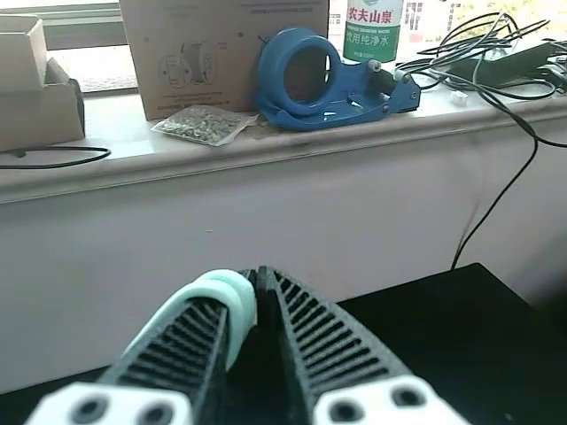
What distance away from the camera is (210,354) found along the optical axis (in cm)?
9.5

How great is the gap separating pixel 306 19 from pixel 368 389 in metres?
0.41

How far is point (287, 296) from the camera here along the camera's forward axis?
0.11 metres

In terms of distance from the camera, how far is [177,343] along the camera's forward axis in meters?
0.10

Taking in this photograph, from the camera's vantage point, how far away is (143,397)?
7.5 cm

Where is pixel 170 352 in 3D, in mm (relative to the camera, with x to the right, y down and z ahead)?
(-28, 32, 93)

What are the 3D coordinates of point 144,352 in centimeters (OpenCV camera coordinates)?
(-3.4, 3.2, 9.1)

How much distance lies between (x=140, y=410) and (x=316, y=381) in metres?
0.04

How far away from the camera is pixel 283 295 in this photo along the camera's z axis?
11.4 centimetres

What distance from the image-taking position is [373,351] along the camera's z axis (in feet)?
0.30

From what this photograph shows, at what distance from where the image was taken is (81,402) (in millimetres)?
74

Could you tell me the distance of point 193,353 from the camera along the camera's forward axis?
3.70 inches

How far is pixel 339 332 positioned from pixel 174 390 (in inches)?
1.55

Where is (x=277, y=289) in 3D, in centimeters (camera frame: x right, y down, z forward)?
(-0.5, 2.3, 11.8)

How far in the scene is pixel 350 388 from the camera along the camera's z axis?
79 millimetres

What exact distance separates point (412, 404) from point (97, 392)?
6.0cm

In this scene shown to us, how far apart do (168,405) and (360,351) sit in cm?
4.2
